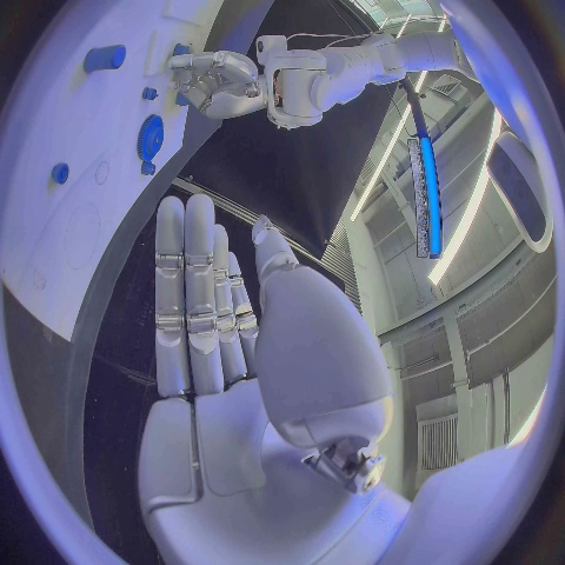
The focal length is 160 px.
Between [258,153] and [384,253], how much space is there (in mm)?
2603

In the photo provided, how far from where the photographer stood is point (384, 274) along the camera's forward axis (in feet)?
7.657

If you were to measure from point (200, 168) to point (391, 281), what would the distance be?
2.870 m

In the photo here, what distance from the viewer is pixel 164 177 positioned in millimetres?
286

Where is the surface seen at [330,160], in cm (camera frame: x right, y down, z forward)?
(42.1, -77.4, 108.3)

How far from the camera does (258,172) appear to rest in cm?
102.7

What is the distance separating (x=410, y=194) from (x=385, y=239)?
0.845 m

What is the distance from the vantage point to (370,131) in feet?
3.207

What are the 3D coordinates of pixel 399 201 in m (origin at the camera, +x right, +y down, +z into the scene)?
(1.893, -0.995, 1.907)

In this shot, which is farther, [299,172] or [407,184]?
[407,184]

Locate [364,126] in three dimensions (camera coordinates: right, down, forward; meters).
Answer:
(0.718, -1.028, 0.951)

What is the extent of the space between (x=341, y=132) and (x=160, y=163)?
1.273 m

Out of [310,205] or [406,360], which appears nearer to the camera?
[310,205]

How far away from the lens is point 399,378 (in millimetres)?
1552

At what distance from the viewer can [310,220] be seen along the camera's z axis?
132.1 cm

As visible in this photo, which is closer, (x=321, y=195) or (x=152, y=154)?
(x=152, y=154)

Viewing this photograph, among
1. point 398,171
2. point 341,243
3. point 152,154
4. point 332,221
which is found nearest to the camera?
point 152,154

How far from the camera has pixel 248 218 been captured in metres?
1.090

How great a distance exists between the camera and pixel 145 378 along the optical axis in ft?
1.731

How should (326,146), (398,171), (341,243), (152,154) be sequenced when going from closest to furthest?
(152,154) < (326,146) < (341,243) < (398,171)

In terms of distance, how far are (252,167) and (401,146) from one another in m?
3.515

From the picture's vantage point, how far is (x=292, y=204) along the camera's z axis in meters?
1.205

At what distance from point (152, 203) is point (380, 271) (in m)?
2.839
